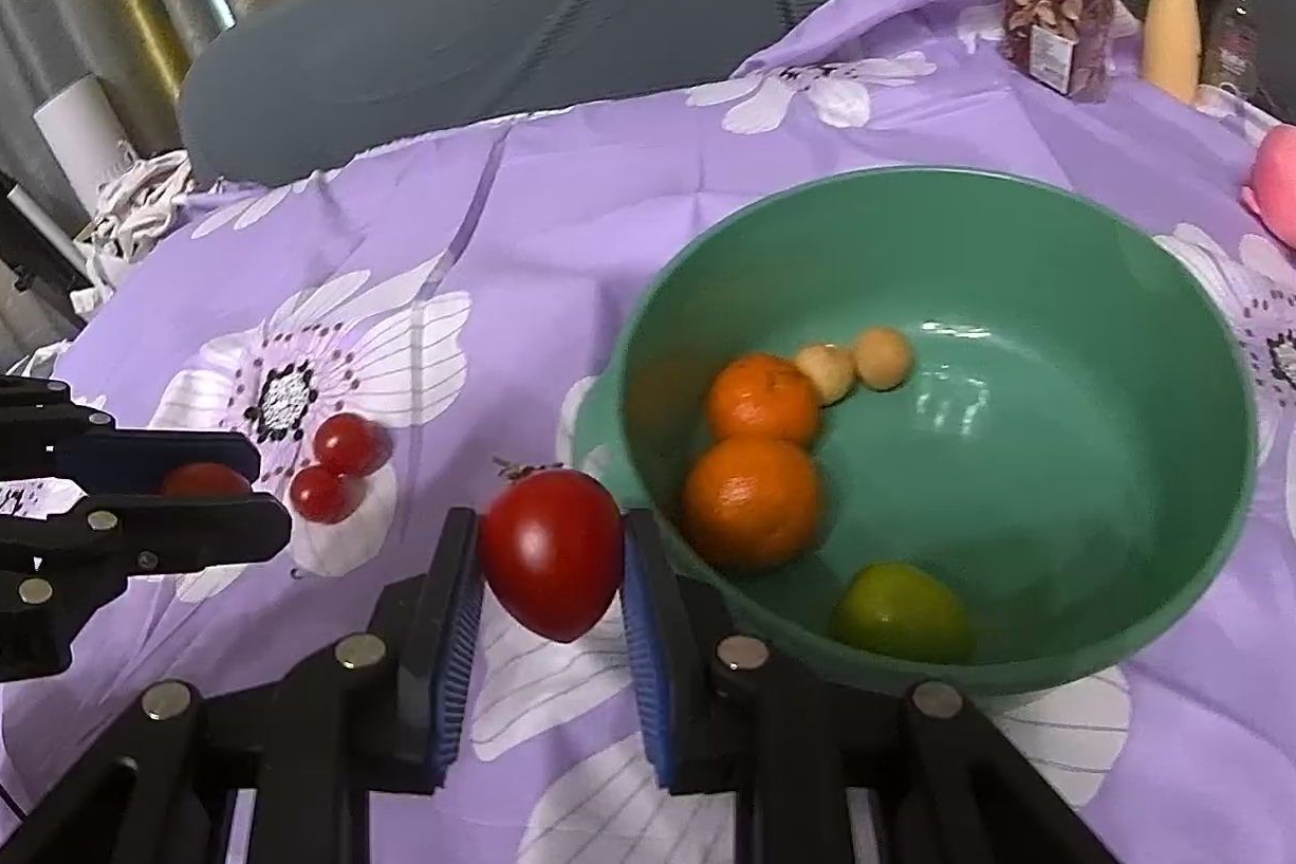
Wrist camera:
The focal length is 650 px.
Using clock directions with 12 straight ahead, is the green fruit at (x=896, y=611) nearer 9 o'clock or 3 o'clock for someone in front of the camera facing it?
A) 9 o'clock B) 3 o'clock
Answer:
A
Which direction, left or right, would the bright red tomato at (x=550, y=540) need to go to end up on the other side of the green fruit at (x=896, y=611) as seen by the camera?
A) right B) left
Answer:
A
